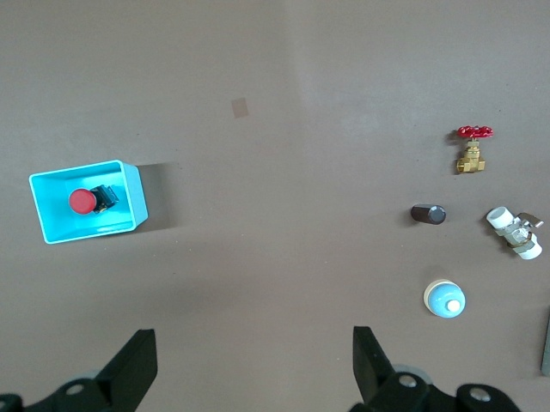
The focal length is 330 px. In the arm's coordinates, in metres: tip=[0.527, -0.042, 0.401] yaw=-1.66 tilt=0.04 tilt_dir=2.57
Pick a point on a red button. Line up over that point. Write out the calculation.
Red button: pixel (82, 201)
Spot straight below the gripper: (276, 216)
Gap right in the picture ≈ -0.284 m
Gap up in the picture ≈ 0.041 m
Picture right, in the arm's axes = (cos(yaw), sin(yaw)) = (cos(-1.66), sin(-1.66)) = (-0.089, -0.996)
Picture up, in the arm's axes = (-sin(yaw), cos(yaw)) = (0.996, -0.089)
Move = gap right × picture right + gap up × picture up = -0.284 × (-0.089, -0.996) + 0.041 × (0.996, -0.089) = (0.066, 0.279) m
Target = tip + move = (0.527, -0.042) + (0.066, 0.279) = (0.593, 0.237) m
Distance to move = √(0.066² + 0.279²) = 0.287 m
Already lined up (within 0.02 m)? 0.287 ≥ 0.02, so no
